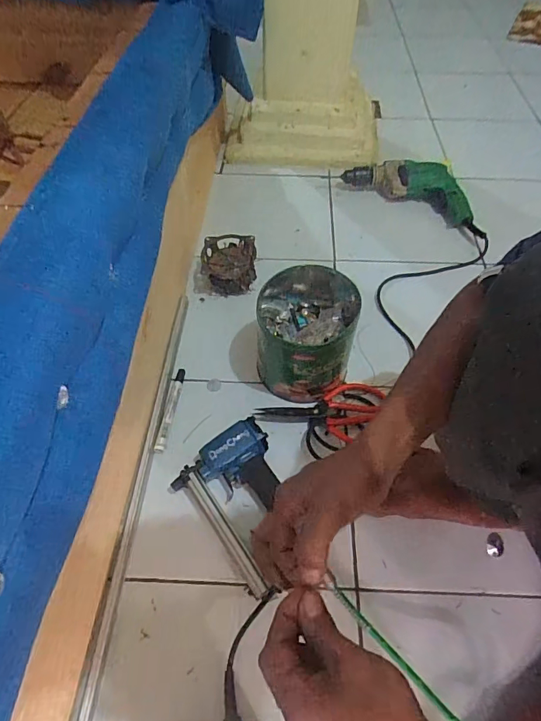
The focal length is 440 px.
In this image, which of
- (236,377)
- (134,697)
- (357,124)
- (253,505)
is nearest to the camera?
(134,697)

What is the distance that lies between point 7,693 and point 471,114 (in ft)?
4.368

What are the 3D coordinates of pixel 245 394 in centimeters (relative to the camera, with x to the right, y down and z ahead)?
(-3.9, 5.4, 69.4)

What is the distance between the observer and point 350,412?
2.154ft

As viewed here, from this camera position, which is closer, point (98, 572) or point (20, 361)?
point (20, 361)

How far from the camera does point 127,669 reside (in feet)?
1.618

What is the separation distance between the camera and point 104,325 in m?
0.437

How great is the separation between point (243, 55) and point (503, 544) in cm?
90.9

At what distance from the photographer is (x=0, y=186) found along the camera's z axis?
0.488 metres

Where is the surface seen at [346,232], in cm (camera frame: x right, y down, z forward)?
(15.9, -26.6, 91.2)

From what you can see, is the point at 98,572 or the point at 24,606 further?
the point at 98,572

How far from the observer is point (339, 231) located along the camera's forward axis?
91.3cm

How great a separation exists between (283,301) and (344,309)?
0.353 feet

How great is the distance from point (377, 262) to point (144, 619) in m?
0.702

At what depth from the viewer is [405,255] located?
866 mm

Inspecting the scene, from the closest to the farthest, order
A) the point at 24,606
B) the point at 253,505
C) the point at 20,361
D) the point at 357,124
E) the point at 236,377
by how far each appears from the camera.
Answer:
the point at 24,606 → the point at 20,361 → the point at 253,505 → the point at 236,377 → the point at 357,124

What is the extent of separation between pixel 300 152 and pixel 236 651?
3.156 feet

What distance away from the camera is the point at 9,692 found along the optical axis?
0.957 feet

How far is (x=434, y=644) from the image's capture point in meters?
0.506

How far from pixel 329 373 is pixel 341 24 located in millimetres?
715

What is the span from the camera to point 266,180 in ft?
3.343

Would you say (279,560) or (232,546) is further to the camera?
(232,546)

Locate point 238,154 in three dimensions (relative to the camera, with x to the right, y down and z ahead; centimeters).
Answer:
(-7.4, -48.1, 102.3)
